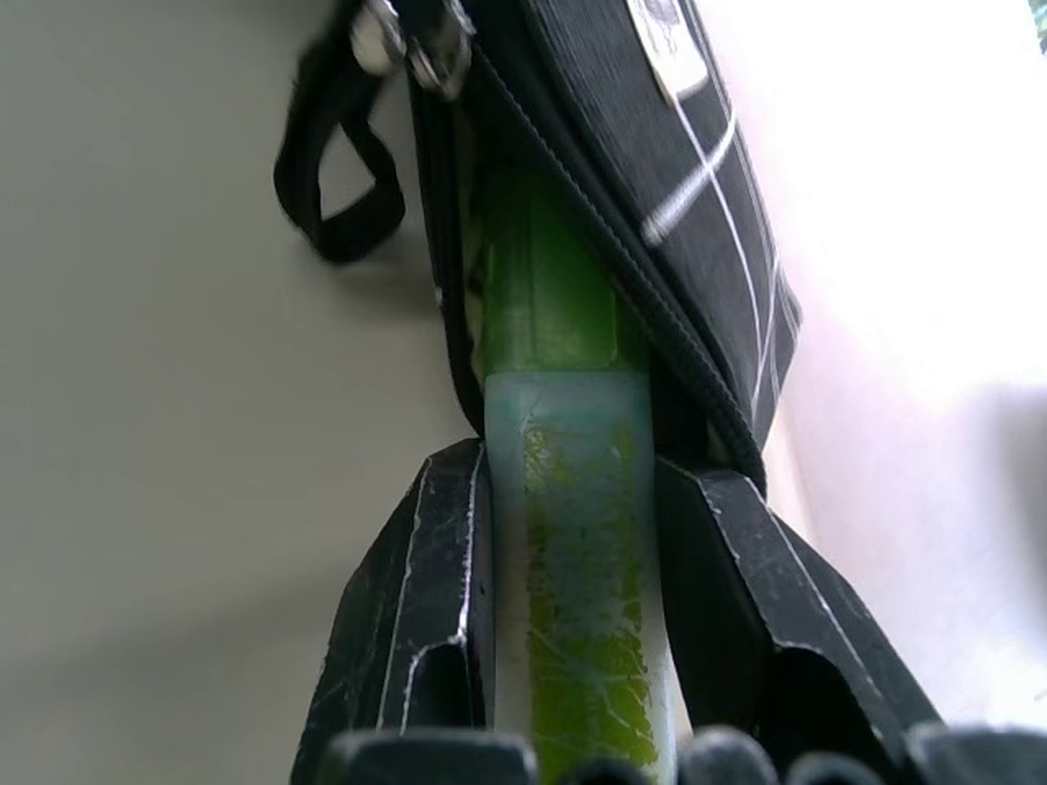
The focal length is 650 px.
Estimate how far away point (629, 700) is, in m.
0.083
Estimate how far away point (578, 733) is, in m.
0.082
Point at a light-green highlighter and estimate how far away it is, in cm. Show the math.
Location: (557, 326)
Edges: (494, 481), (654, 473)
Apparent size = √((654 - 494)² + (481 - 473)²) = 160 px
Physical size ≈ 2.2 cm
Distance = focal length · physical size / apparent size = 650 · 2.2 / 160 = 8.9 cm
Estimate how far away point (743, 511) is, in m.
0.074
